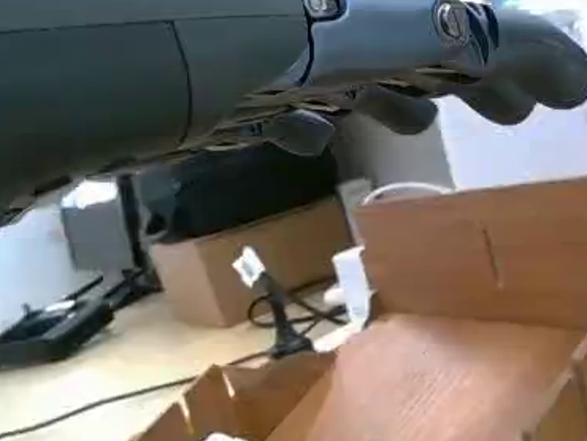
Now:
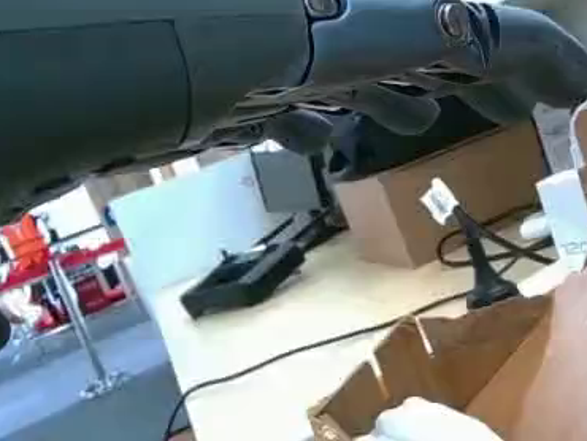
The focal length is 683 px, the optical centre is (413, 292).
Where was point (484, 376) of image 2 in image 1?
[278, 416]
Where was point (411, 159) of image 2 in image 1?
[228, 227]
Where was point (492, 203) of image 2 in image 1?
[296, 272]
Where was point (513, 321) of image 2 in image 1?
[303, 371]
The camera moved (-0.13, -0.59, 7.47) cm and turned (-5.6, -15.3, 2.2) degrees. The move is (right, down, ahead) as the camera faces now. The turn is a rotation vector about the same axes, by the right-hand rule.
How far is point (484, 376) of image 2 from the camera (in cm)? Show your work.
Same point in image 1: (278, 416)
Lens distortion: small
Without the rotation = (278, 416) rotated by (5.6, 15.3, -2.2) degrees = (466, 348)
Parallax in y = 348 - 376 = -28 px
Pixels from centre = 348 - 292 = 56 px
Depth = (focal length * move down - pixels from centre * move ahead) / parallax = (683 * (-0.59) - 56 * 7.47) / (-28) = (-402.97 - 418.32) / (-28) = -821.29 / (-28) = 29.3 cm
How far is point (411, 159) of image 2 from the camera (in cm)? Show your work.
Same point in image 1: (228, 227)
Lens distortion: small
Without the rotation = (228, 227) rotated by (5.6, 15.3, -2.2) degrees = (410, 166)
Parallax in y = 166 - 159 = 7 px, too small to triangulate
Depth by eye ~ 86.2 cm
